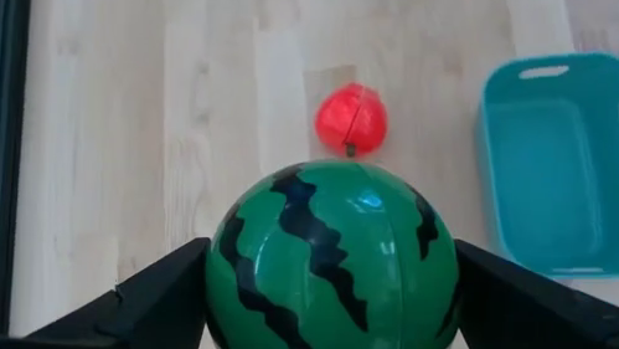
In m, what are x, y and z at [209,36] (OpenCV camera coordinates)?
(-0.102, -0.139, 0.408)

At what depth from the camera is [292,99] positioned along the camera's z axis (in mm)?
381

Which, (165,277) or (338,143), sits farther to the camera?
(338,143)

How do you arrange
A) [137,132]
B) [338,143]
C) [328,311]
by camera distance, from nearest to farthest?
1. [328,311]
2. [338,143]
3. [137,132]

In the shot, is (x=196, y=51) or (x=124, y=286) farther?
(x=196, y=51)

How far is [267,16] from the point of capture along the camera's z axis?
404 mm

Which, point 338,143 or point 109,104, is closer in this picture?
point 338,143

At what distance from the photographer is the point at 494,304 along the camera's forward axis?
0.277 ft

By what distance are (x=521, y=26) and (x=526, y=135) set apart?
0.336 feet

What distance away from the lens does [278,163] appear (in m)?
0.369

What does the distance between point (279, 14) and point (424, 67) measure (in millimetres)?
151

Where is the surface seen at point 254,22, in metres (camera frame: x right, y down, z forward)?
(-0.055, -0.150, 0.404)

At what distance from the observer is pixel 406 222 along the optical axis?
0.083 m

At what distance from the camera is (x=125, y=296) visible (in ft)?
0.232

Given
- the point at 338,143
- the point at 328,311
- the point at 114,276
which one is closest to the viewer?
the point at 328,311

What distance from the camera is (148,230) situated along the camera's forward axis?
14.63 inches

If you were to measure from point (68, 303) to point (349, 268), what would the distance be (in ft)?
1.273

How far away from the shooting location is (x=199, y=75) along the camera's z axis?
400mm

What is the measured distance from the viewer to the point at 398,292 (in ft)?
0.249

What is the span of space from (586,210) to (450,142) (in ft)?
0.386

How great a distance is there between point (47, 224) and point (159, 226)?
12.0 cm

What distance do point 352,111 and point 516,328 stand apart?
25.1cm

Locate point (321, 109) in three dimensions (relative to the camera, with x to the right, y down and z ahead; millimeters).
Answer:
(10, -52, 328)
